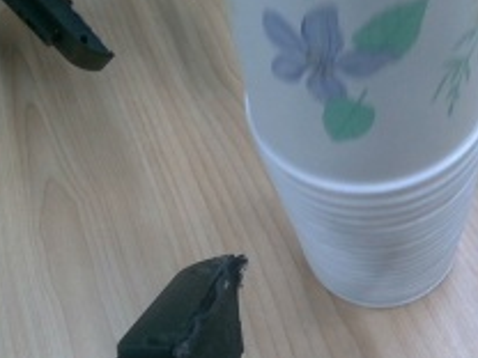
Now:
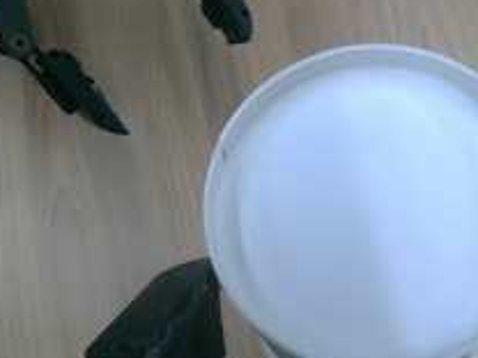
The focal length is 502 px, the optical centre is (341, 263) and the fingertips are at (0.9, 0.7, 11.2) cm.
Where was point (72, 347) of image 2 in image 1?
[75, 330]
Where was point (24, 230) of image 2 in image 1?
[14, 221]
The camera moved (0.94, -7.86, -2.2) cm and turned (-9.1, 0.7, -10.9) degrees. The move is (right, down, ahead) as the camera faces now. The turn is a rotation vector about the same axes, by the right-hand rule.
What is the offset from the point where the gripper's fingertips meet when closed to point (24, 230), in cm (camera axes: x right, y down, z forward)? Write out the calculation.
Same point in image 1: (14, 221)
Lens distortion: small
With the camera's turn undone = (14, 221) rotated by (9.1, -0.7, 10.9) degrees = (15, 73)
Shift in y = 73 - 230 = -157 px
Pixels from centre = 73 - 263 = -190 px
Depth = (focal length * move down - pixels from centre * move ahead) / shift = (502 * (-7.86) - (-190) * (-2.2)) / (-157) = (-3945.72 - 418) / (-157) = -4363.72 / (-157) = 27.8 cm
Right of the camera: about -17.8 cm
Down from the camera: about -1.8 cm
From the fingertips = (right, down, depth) - fingertips = (-17.8, -1.8, 27.8) - (0.9, 0.7, 11.2) = (-18.7, -2.5, 16.6) cm
Between the fingers? no
